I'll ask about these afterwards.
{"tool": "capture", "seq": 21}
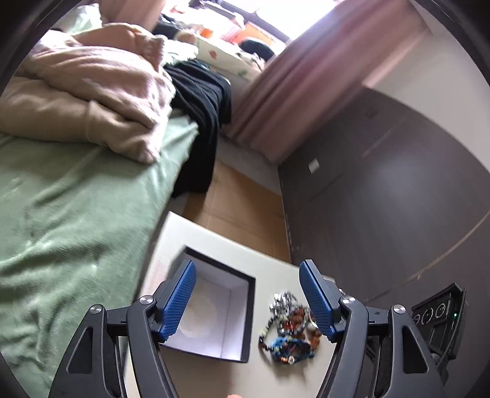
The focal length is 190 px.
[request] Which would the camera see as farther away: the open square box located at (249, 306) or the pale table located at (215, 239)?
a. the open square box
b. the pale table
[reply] b
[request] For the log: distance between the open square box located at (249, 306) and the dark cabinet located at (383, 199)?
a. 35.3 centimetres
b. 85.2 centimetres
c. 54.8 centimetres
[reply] b
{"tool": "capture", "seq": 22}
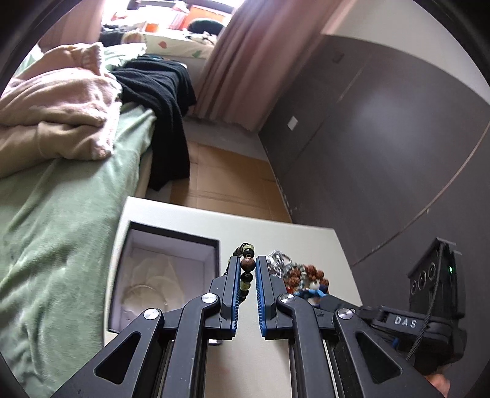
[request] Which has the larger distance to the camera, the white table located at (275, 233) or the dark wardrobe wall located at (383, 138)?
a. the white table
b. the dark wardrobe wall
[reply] b
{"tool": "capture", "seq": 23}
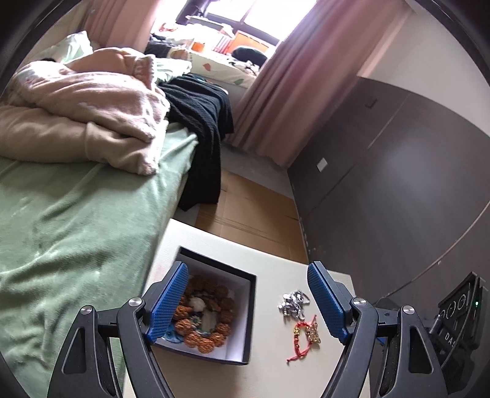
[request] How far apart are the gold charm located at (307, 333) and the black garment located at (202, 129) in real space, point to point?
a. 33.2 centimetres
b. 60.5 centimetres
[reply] b
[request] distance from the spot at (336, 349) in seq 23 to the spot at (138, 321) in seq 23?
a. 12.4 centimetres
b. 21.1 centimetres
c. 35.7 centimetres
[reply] c
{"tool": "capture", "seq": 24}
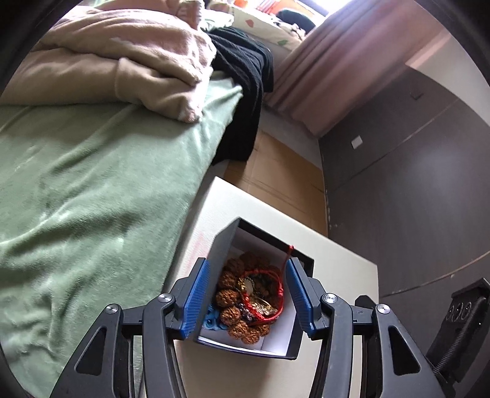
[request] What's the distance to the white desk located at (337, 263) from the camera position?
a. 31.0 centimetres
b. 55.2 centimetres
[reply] a
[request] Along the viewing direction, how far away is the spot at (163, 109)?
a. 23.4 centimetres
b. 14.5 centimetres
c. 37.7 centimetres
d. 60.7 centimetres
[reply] a
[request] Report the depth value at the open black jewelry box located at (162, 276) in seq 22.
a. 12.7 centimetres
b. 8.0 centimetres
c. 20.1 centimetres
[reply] c
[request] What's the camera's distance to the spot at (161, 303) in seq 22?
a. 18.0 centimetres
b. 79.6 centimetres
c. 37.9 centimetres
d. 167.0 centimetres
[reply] a
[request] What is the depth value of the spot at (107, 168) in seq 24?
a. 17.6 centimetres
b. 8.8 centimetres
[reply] a
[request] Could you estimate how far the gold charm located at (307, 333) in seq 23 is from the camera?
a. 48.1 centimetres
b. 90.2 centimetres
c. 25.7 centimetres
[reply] c
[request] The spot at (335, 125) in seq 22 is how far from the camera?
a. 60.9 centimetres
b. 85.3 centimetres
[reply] b
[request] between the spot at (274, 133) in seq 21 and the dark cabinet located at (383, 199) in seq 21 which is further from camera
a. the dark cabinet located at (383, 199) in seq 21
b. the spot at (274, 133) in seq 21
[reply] b
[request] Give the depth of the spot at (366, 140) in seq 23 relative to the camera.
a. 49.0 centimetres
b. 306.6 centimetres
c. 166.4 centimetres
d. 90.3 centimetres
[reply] d
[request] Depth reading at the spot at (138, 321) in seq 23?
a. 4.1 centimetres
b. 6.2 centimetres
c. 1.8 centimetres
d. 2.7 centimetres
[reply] b
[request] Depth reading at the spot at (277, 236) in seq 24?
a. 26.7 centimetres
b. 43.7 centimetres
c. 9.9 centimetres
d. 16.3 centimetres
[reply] a
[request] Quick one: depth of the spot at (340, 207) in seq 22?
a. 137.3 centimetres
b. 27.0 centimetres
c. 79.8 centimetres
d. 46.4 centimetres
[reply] c
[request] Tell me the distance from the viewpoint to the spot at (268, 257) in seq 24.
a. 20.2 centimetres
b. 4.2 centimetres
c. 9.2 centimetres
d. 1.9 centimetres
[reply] a
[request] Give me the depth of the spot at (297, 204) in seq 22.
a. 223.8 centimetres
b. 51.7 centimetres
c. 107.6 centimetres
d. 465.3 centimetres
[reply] c
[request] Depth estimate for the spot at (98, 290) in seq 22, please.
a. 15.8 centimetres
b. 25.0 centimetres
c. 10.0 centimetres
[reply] a
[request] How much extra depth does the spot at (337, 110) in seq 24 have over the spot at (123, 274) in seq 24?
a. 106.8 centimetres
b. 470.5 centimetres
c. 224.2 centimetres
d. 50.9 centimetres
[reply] a
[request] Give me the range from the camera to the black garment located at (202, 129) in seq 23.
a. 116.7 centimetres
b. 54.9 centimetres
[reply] b
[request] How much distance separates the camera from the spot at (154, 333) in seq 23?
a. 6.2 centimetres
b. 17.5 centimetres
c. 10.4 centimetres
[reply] a
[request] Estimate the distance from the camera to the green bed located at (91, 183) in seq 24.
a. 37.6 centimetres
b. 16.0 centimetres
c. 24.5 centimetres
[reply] b
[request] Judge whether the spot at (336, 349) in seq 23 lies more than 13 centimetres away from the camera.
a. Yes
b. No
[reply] a
